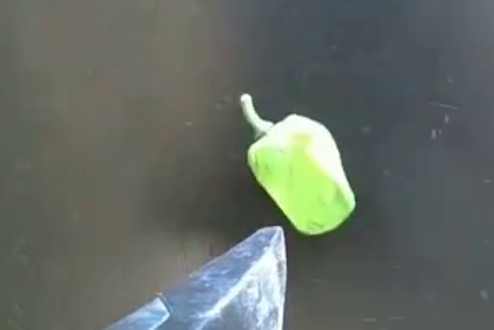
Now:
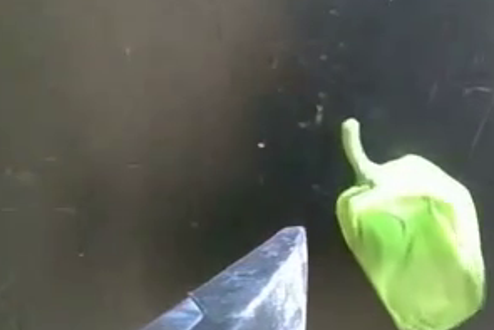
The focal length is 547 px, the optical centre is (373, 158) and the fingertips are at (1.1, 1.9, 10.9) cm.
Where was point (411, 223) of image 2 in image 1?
[288, 153]
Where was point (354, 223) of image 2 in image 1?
[253, 158]
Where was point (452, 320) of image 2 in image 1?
[335, 221]
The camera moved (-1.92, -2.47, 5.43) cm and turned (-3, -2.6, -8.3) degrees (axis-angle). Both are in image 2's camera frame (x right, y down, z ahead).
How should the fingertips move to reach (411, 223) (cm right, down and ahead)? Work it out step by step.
Match in image 1: (288, 153)
Lens distortion: small
With the camera's turn undone = (288, 153) rotated by (3, 2.6, 8.3) degrees = (317, 114)
Shift in y = 114 - 223 = -109 px
Pixels from centre = 114 - 158 = -44 px
Depth = (focal length * move down - pixels from centre * move ahead) / shift = (547 * (-2.47) - (-44) * 5.43) / (-109) = (-1351.09 - (-238.92)) / (-109) = -1112.17 / (-109) = 10.2 cm
Right of the camera = (x - centre x) * depth / focal length = (411 - 373) * 10.2 / 547 = 0.7 cm
Down from the camera = (y - centre y) * depth / focal length = (223 - 158) * 10.2 / 547 = 1.2 cm
Offset = (right, down, depth) - fingertips = (0.7, 1.2, 10.2) - (1.1, 1.9, 10.9) = (-0.4, -0.7, -0.7) cm
Would closing now pinch that exact spot? yes
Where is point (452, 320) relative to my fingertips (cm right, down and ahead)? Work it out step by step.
Match in image 1: (335, 221)
Lens distortion: small
With the camera's turn undone = (335, 221) rotated by (3, 2.6, 8.3) degrees = (353, 188)
Shift in y = 188 - 320 = -132 px
Pixels from centre = 188 - 158 = 30 px
Depth = (focal length * move down - pixels from centre * move ahead) / shift = (547 * (-2.47) - 30 * 5.43) / (-132) = (-1351.09 - 162.9) / (-132) = -1513.99 / (-132) = 11.5 cm
Right of the camera = (x - centre x) * depth / focal length = (452 - 373) * 11.5 / 547 = 1.7 cm
Down from the camera = (y - centre y) * depth / focal length = (320 - 158) * 11.5 / 547 = 3.4 cm
Offset = (right, down, depth) - fingertips = (1.7, 3.4, 11.5) - (1.1, 1.9, 10.9) = (0.6, 1.5, 0.6) cm
Would closing now pinch that exact spot? maybe
